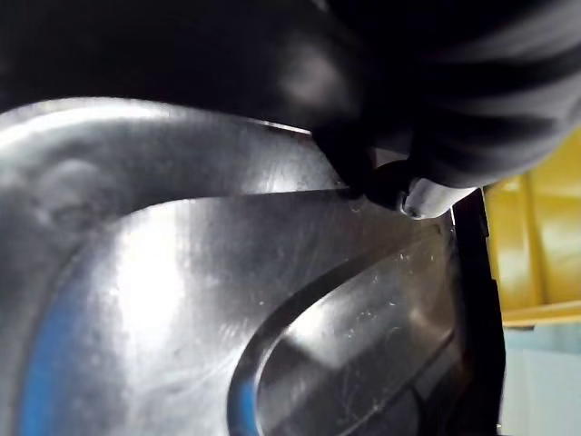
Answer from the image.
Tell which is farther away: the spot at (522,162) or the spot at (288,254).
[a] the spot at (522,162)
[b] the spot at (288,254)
[b] the spot at (288,254)
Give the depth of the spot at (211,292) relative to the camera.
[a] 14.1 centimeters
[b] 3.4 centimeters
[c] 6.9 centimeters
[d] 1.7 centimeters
[c] 6.9 centimeters
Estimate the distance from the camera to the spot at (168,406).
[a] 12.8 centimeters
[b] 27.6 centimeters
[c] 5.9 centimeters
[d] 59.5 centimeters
[c] 5.9 centimeters
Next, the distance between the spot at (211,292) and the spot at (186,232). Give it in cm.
1.6 centimeters
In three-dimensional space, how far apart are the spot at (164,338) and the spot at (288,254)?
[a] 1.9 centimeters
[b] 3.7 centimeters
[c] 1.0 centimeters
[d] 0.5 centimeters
[b] 3.7 centimeters
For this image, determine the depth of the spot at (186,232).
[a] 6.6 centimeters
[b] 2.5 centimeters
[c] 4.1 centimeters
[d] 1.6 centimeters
[a] 6.6 centimeters
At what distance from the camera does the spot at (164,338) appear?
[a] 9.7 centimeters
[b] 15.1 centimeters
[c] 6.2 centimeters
[c] 6.2 centimeters
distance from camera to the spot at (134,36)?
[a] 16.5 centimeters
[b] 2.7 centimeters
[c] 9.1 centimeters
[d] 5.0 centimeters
[d] 5.0 centimeters
